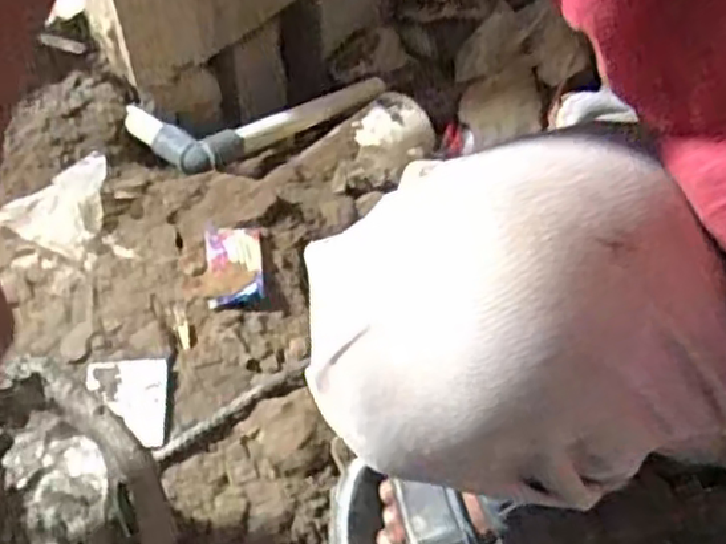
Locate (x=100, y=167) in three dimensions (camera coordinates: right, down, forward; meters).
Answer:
(-0.248, -0.098, 0.831)

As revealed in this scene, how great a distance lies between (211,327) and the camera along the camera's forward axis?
720 millimetres

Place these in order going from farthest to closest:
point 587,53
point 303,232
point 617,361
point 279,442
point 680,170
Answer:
1. point 587,53
2. point 303,232
3. point 279,442
4. point 680,170
5. point 617,361

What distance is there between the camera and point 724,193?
33.2 centimetres

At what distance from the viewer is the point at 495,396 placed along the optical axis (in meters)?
0.271

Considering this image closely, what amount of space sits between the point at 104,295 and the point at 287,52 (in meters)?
0.421

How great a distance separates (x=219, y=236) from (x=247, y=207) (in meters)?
0.052

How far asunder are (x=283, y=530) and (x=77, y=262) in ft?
0.972

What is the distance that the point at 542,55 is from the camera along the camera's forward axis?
1099mm

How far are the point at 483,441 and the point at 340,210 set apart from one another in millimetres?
575

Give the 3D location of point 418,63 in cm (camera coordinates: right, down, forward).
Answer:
(6.9, -26.2, 112.2)

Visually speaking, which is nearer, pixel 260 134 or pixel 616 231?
pixel 616 231

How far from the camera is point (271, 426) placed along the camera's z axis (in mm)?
673

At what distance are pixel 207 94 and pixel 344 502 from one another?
0.540m

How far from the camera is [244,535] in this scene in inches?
25.21

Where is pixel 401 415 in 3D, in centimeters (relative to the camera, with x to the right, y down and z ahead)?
(1.2, 4.7, 29.1)

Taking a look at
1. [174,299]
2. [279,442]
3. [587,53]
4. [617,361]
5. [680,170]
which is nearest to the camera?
[617,361]

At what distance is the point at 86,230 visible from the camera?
2.565 feet

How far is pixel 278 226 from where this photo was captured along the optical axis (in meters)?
0.811

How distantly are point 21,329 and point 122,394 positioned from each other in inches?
4.47

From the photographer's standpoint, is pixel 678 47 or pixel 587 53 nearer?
pixel 678 47

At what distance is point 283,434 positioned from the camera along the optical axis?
2.191 feet

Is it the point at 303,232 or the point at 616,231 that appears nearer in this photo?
the point at 616,231
